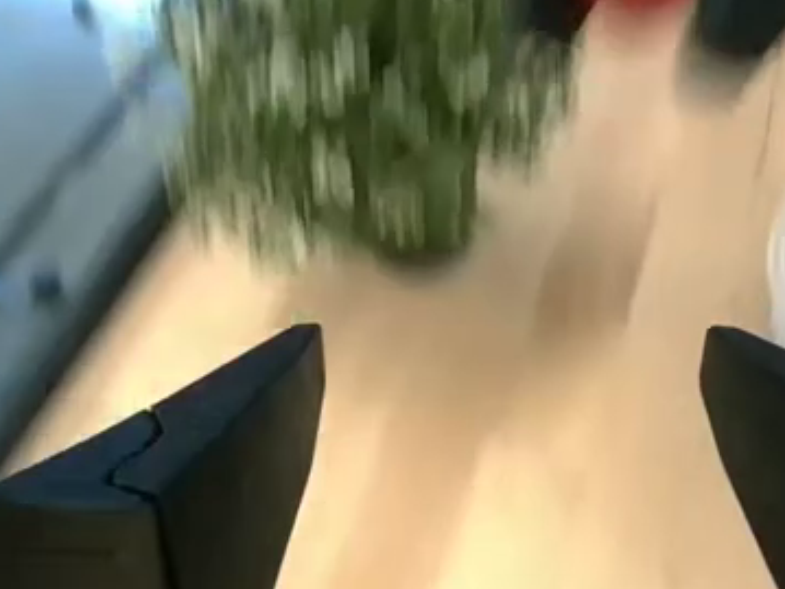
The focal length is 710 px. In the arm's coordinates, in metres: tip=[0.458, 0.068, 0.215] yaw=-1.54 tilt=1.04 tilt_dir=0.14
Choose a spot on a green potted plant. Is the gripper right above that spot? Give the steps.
Green potted plant: at (366, 75)
Where the gripper would land: below the picture
Gap right in the picture ≈ -0.042 m
Gap up in the picture ≈ 0.132 m
Picture right, in the arm's axes = (cos(yaw), sin(yaw)) = (cos(-1.54), sin(-1.54)) = (0.031, -1.000)
Picture up, in the arm's axes = (-sin(yaw), cos(yaw)) = (1.000, 0.031)
Move = gap right * picture right + gap up * picture up = -0.042 * (0.031, -1.000) + 0.132 * (1.000, 0.031) = (0.131, 0.046) m
Target = tip + move = (0.458, 0.068) + (0.131, 0.046) = (0.589, 0.114) m
Distance to move = sqrt(0.131^2 + 0.046^2) = 0.139 m
Lined up (within 0.02 m)? 0.139 >= 0.02, so no
